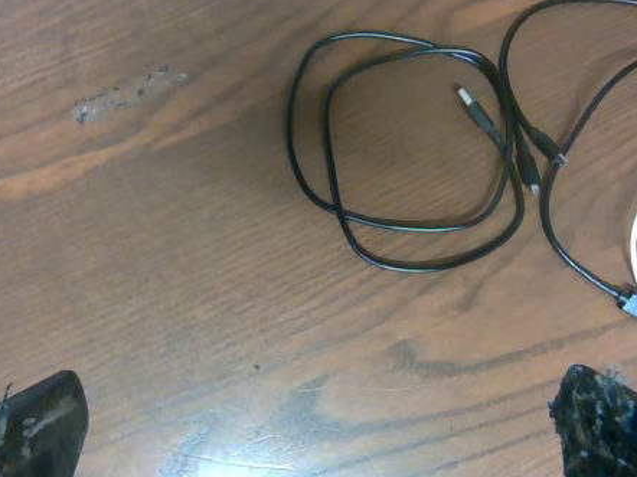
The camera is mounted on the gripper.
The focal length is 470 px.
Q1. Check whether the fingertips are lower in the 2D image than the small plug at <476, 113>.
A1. Yes.

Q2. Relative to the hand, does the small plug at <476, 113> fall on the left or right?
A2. It's right for the small plug at <476, 113>.

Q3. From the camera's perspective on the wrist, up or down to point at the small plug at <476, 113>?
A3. The gripper should go up.

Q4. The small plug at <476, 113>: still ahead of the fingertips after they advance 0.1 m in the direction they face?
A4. yes

